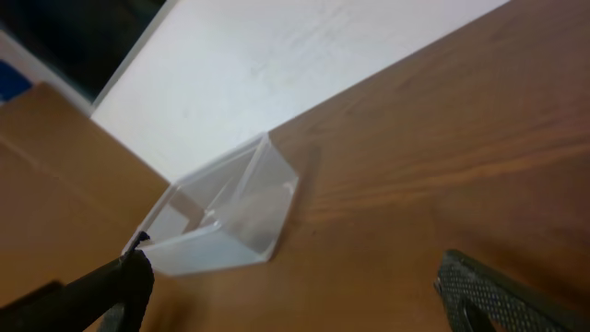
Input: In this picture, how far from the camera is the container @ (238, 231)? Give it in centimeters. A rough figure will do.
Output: 37
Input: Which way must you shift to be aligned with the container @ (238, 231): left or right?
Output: left
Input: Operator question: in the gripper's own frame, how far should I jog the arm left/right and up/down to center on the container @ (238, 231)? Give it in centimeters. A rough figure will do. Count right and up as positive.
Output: (-7, -16)
